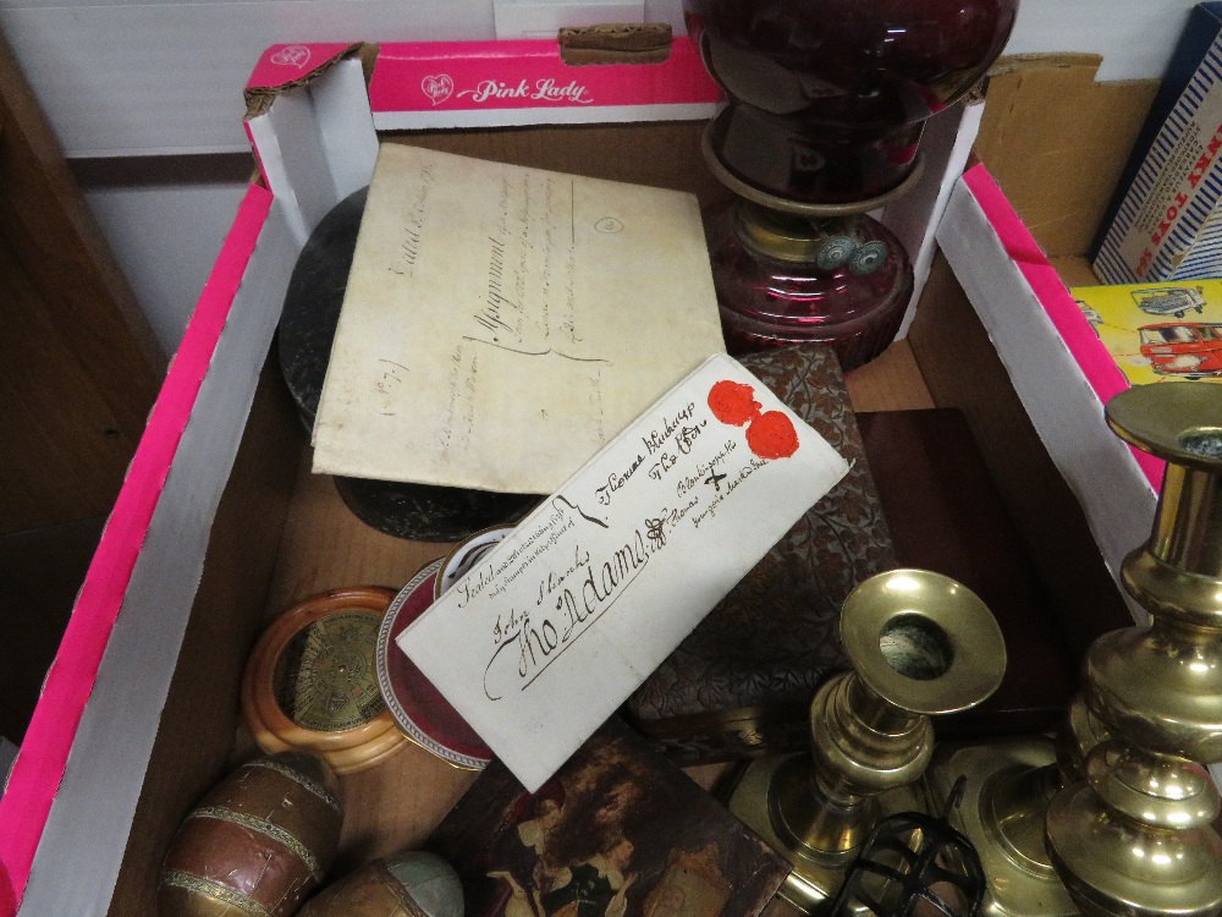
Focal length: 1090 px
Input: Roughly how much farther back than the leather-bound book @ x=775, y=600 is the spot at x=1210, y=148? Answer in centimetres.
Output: 21.0 centimetres
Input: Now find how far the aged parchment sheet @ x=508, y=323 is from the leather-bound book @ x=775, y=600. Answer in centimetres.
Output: 20.9 centimetres
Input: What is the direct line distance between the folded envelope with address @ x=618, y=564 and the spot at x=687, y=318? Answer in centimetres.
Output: 16.4 centimetres
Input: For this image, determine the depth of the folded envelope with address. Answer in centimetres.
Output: 53.7 centimetres
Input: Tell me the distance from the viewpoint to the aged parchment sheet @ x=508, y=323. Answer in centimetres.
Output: 60.1 centimetres
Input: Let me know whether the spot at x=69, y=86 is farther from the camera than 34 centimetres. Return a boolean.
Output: True
